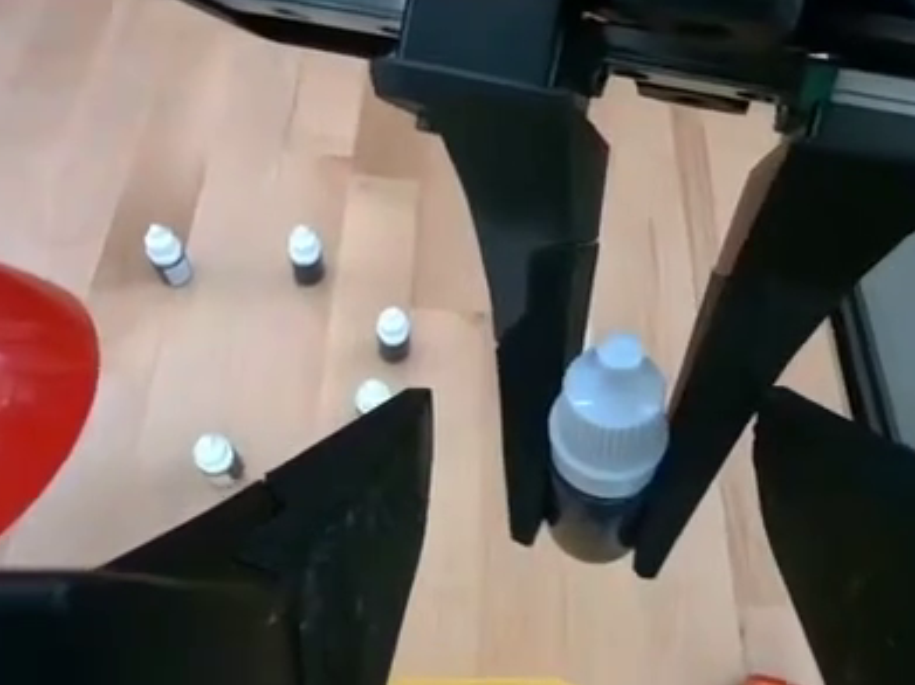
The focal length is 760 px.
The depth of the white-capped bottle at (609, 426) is 4.2 inches.
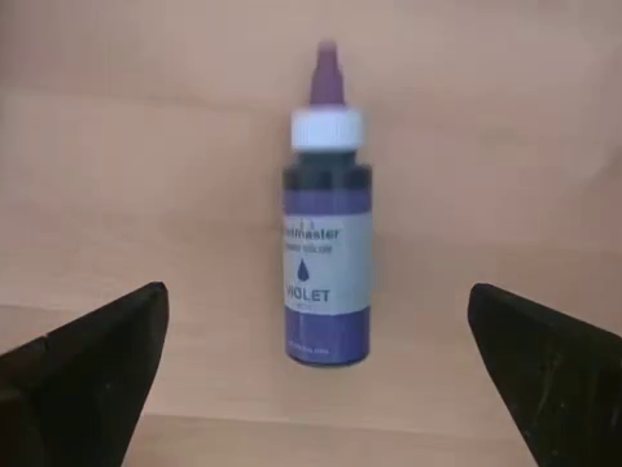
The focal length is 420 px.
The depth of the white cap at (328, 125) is 5.8 inches.
